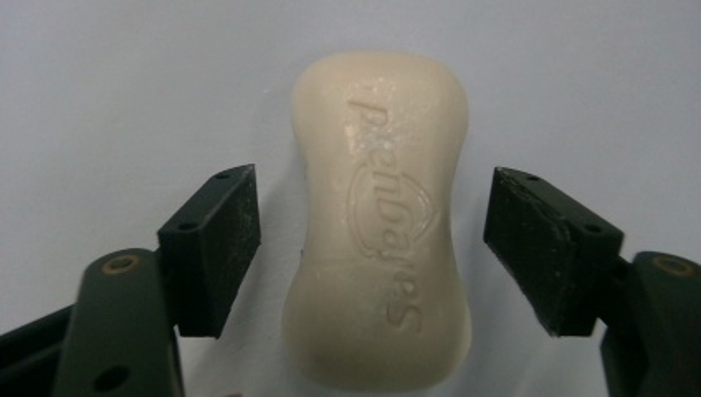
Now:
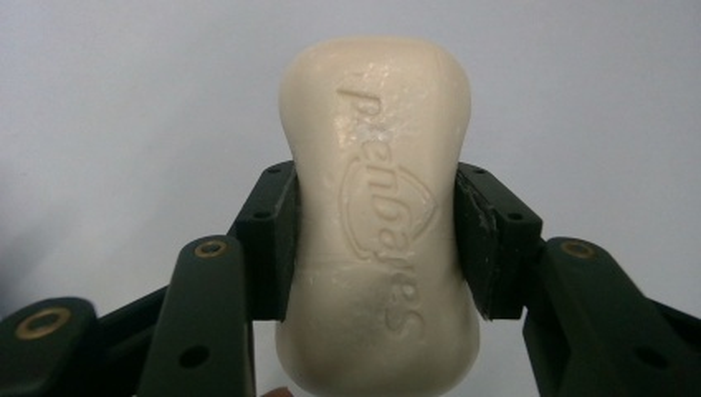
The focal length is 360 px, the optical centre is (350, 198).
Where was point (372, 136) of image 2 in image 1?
moved
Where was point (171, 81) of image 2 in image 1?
out of view
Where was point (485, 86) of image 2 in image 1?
[326, 32]
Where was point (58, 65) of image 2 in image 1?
out of view
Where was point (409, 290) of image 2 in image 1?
moved
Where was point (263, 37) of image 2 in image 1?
out of view
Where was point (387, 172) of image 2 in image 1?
moved
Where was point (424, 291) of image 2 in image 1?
moved
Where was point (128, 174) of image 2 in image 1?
out of view
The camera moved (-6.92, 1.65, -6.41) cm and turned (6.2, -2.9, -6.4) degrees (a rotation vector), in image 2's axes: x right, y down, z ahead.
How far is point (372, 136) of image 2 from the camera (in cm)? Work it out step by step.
Same point in image 1: it moved, so can't triangulate
Depth ≈ 7.7 cm
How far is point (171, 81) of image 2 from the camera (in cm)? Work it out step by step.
Same point in image 1: out of view, so can't triangulate
Depth ≈ 19.1 cm
